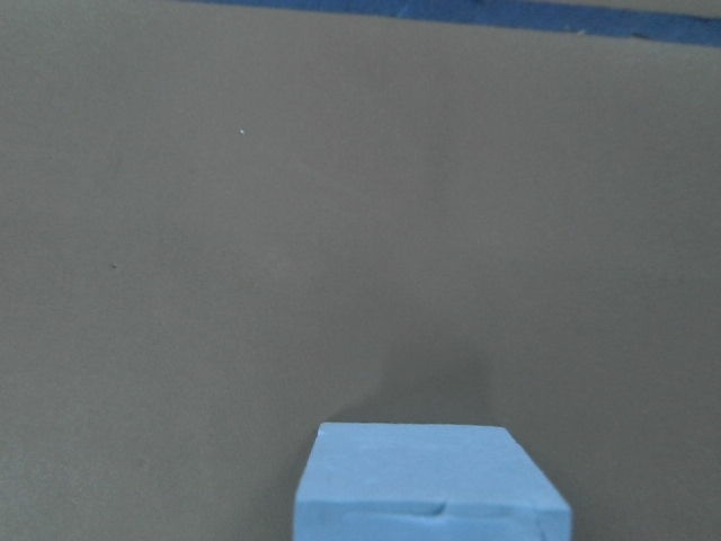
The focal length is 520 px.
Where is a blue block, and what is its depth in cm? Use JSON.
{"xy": [379, 481], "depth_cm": 12.2}
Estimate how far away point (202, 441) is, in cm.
18.4
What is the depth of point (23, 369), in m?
0.187
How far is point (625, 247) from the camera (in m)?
0.179
